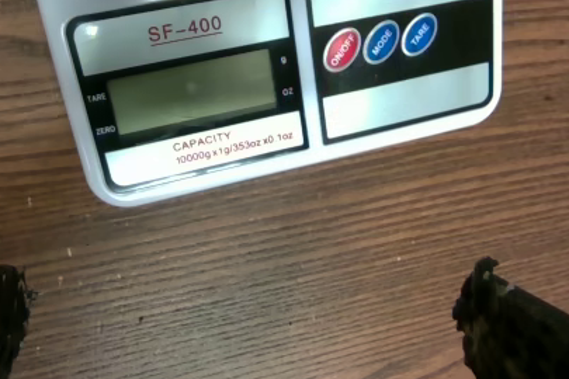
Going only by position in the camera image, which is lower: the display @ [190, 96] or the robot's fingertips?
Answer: the robot's fingertips
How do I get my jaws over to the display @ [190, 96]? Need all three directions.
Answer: 18 mm left; 18 mm up; 65 mm forward
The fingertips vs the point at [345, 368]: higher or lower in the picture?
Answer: higher
